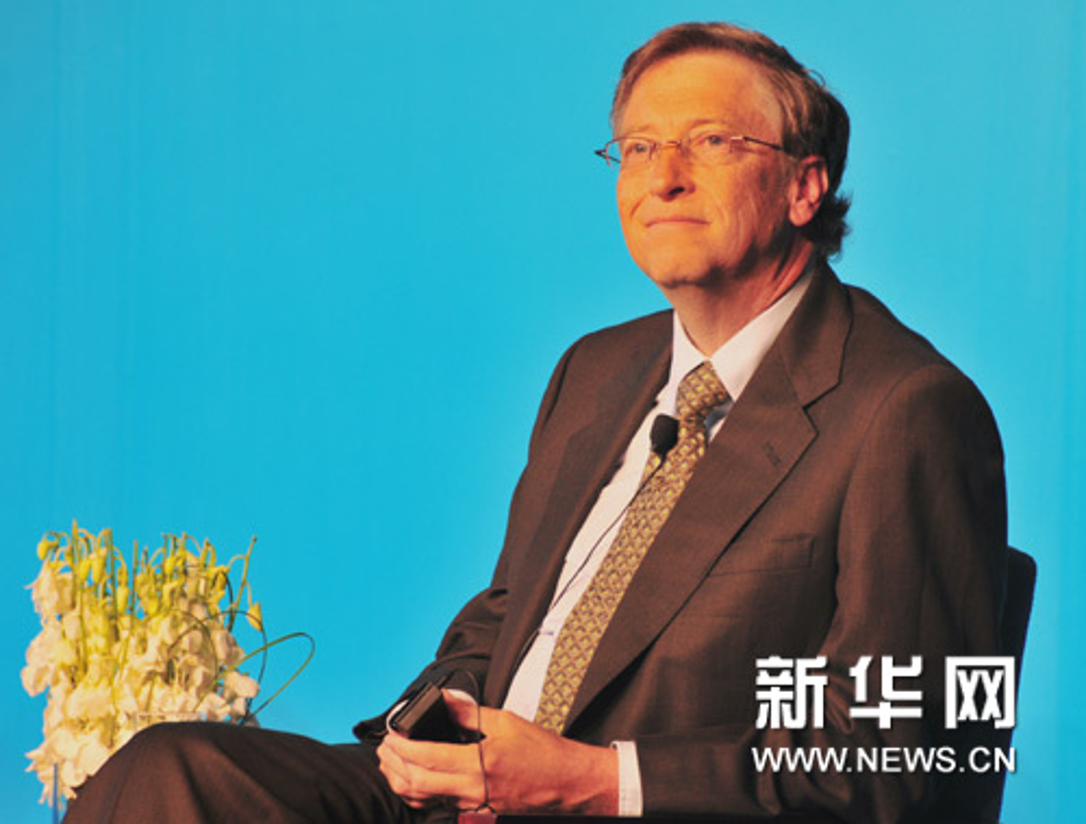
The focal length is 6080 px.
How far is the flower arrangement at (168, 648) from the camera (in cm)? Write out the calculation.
Opposite edges: (24, 655), (313, 655)
Actual size ≈ 24.5 cm
Apparent size = 313 − 24 = 289 px
Depth = focal length × actual size ÷ apparent size = 6080 × 24.5 ÷ 289 = 515.4 cm
